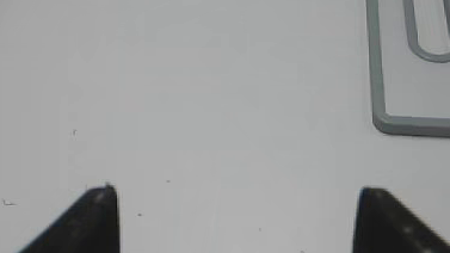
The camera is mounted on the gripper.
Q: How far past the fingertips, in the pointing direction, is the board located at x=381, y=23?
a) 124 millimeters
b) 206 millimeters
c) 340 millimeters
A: c)
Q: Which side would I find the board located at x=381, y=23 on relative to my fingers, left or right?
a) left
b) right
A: b)
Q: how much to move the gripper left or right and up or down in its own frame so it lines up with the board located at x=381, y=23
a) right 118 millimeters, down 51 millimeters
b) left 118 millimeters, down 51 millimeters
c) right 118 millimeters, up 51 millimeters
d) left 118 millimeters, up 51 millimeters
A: a)
